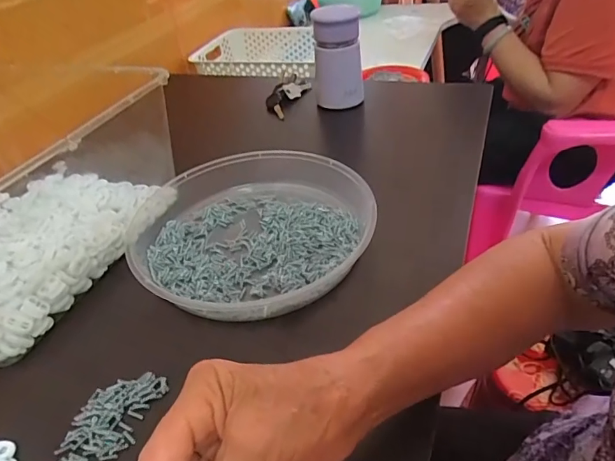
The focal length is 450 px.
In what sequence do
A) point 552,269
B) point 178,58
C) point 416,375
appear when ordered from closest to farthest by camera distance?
point 416,375
point 552,269
point 178,58

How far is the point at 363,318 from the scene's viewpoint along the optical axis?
0.376m

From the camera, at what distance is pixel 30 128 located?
0.663m

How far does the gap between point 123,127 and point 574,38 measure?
0.828m

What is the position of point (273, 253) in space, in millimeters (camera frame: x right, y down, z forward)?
(-33, 22, 436)

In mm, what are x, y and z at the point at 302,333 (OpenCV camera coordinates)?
(-4, 85, 375)

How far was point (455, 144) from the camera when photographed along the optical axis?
2.588ft

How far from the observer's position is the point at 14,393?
35.2 cm

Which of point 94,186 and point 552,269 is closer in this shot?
point 552,269

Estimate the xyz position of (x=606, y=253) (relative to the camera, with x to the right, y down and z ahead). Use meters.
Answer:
(0.176, 0.014, 0.266)

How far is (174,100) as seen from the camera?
3.093 feet

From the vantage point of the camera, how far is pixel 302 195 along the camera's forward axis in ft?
1.681

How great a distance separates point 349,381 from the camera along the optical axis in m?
0.218

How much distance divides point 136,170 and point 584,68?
2.721 ft

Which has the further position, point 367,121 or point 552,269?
point 367,121

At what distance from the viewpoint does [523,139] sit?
3.552ft

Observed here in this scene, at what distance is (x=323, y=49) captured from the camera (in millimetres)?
648

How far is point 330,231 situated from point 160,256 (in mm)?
170

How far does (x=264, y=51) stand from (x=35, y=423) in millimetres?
992

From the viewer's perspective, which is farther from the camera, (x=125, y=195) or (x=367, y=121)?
(x=367, y=121)

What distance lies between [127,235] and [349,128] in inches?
18.21

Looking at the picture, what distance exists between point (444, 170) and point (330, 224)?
457 millimetres

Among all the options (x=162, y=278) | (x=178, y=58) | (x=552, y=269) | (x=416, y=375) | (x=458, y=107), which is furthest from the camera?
(x=178, y=58)
